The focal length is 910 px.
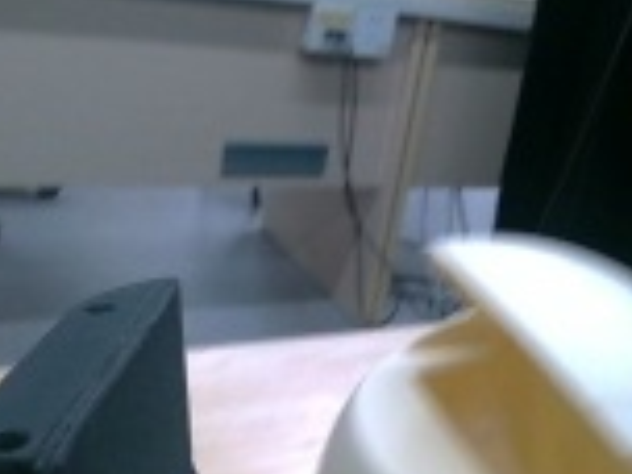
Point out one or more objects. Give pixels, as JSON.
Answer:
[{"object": "swing lid", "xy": [596, 355]}]

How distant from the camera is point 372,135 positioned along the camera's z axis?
1775 mm

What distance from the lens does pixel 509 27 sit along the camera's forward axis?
179.2 centimetres

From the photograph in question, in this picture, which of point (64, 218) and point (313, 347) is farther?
point (64, 218)

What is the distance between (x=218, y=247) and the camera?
222.6cm

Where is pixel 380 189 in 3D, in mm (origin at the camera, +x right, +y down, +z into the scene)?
(135, -96, 1846)

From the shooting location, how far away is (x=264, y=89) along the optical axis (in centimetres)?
164.5

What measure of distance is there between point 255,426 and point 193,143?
117.9cm

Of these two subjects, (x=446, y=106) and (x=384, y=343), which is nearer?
(x=384, y=343)

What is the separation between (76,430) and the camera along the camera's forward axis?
0.069 m

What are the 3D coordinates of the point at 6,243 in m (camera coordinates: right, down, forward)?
(-0.684, 0.017, 2.068)

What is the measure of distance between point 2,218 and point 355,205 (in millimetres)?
929

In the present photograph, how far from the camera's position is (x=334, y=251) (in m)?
2.021

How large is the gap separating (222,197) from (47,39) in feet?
3.696

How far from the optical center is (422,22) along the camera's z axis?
1715 millimetres

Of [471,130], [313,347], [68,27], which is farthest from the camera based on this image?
[471,130]

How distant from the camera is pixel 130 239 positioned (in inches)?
86.42

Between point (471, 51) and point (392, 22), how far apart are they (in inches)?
7.98
